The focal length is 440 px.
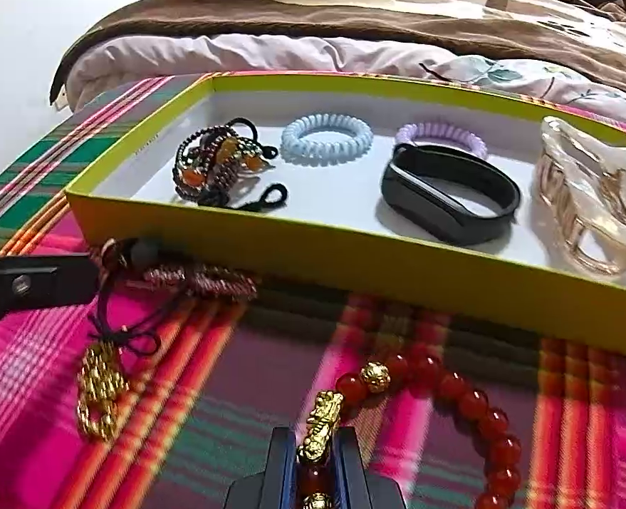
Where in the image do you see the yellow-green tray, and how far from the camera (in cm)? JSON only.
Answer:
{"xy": [384, 253], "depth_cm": 14.6}

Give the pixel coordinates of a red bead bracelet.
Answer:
(491, 424)

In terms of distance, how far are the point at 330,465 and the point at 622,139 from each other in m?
0.25

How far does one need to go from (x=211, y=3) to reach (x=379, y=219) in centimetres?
81.3

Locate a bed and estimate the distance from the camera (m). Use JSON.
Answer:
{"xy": [384, 18], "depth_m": 0.732}

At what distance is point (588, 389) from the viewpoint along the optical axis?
128mm

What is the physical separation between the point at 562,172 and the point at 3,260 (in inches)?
8.34

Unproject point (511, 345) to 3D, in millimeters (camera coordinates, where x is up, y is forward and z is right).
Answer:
(-31, 145, 72)

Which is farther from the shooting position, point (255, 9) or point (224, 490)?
point (255, 9)

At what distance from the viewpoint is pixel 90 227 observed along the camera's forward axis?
196 millimetres

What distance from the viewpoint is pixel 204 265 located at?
0.18 meters

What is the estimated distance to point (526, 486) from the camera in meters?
0.11

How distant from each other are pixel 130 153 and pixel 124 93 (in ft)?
0.70

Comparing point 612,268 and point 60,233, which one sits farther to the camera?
point 60,233

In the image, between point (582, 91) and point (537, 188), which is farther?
point (582, 91)

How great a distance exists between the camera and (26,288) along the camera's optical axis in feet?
0.38

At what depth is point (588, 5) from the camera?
1395 mm

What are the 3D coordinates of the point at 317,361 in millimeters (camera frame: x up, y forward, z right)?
(-36, 146, 1)

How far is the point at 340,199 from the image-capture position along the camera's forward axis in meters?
0.21

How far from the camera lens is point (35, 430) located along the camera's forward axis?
12.9cm
